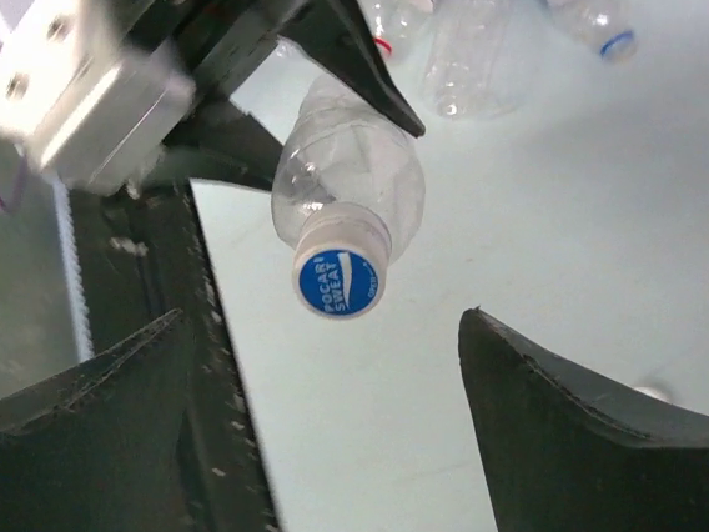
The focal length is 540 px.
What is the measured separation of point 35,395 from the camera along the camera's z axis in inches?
3.43

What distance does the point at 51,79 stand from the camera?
0.411 ft

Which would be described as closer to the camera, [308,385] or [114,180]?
[114,180]

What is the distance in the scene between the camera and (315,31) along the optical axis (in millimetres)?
187

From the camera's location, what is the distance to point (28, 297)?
488 millimetres

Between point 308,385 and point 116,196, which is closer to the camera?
point 308,385

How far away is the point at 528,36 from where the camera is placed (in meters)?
0.548

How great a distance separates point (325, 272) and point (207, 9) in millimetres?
93

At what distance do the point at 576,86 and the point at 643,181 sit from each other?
113 millimetres

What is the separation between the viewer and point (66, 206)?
0.517m

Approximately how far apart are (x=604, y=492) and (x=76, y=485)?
0.076 m

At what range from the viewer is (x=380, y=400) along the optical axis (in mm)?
445

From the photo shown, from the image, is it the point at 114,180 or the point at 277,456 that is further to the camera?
the point at 277,456

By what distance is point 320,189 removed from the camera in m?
0.197

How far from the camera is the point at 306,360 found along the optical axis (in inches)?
18.06

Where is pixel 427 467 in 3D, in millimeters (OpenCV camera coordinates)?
(56, 158, 427)

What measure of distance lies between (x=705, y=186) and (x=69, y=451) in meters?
0.549

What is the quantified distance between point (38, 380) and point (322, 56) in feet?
1.366

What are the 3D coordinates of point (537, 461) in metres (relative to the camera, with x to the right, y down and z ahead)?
(0.031, 0.033, 0.093)

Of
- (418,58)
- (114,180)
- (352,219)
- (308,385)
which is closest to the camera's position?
(114,180)

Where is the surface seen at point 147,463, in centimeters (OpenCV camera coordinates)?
(-4.3, 4.1, 11.1)

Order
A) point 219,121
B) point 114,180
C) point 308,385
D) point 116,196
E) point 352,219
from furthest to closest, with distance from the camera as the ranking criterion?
point 116,196
point 308,385
point 219,121
point 352,219
point 114,180

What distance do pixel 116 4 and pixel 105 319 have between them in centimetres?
41.0
